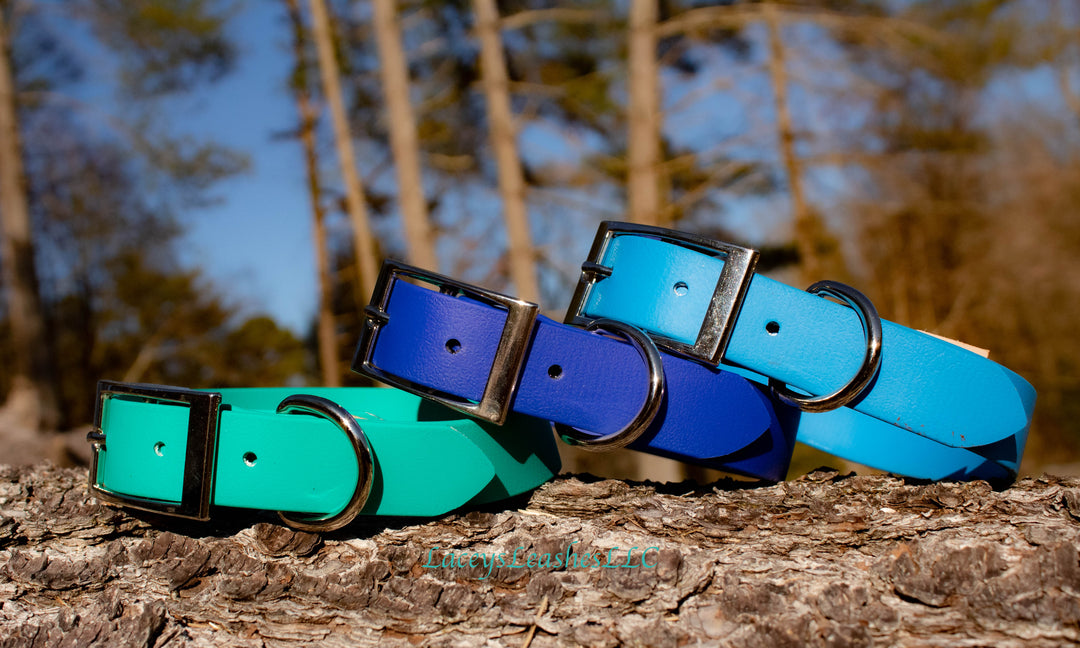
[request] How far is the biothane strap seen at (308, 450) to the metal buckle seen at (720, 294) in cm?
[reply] 10.9cm.
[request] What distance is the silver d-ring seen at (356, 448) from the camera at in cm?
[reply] 21.2cm.
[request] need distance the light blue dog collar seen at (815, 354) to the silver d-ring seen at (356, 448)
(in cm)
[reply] 11.8cm.
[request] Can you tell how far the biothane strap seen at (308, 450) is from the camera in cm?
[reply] 21.6cm.
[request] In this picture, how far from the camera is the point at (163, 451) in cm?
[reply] 22.5cm.
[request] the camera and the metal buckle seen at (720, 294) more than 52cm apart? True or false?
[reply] False.
